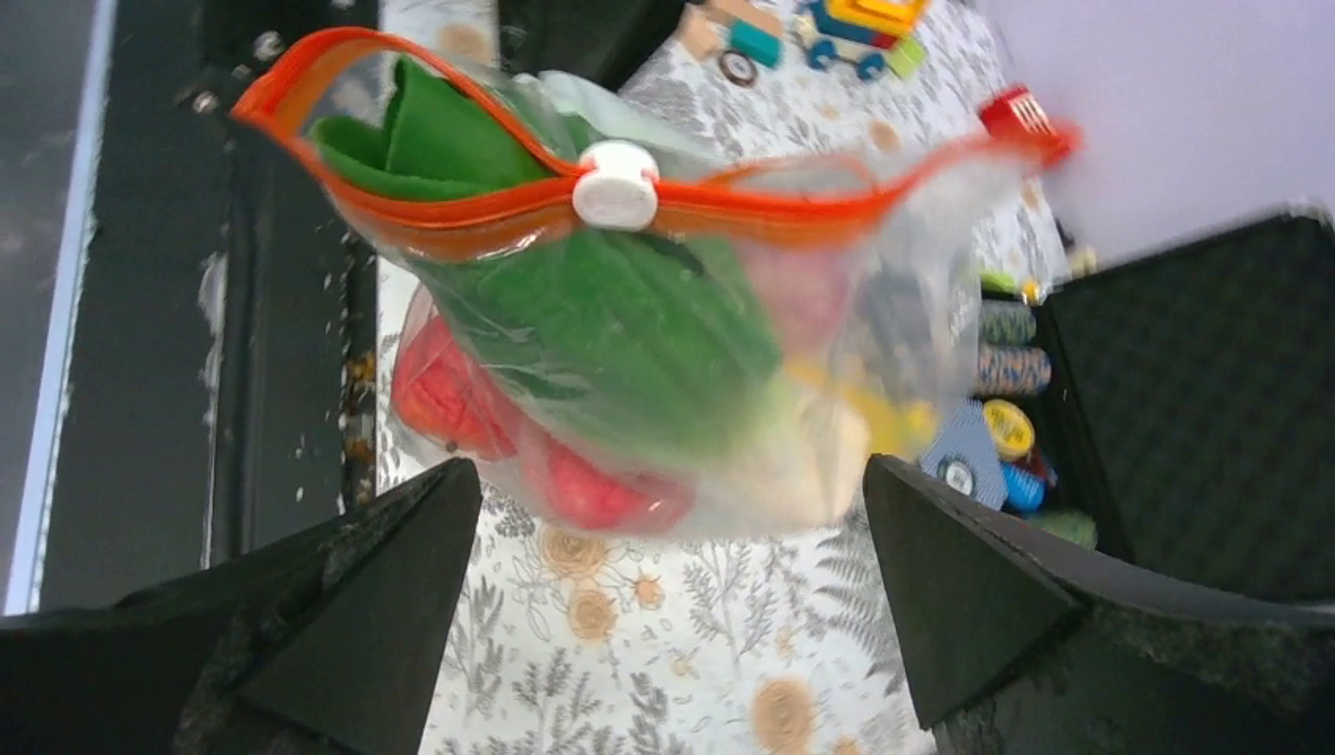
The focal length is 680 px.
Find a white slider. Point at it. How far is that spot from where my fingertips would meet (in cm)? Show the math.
Where the fingertips would meet: pixel (670, 469), depth ~ 14.9 cm
White slider: pixel (614, 200), depth ~ 13.1 cm
Ahead = object depth - fingertip depth = 13.1 - 14.9 = -1.8 cm
Right of the fingertips ~ -1.1 cm
Down from the fingertips ~ -5.4 cm
Distance = sqrt(ahead**2 + right**2 + down**2) = sqrt((-1.8)**2 + (-1.1)**2 + (-5.4)**2) = 5.8 cm
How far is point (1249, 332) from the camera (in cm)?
53.5
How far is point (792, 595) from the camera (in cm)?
45.5
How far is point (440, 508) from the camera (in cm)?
12.4
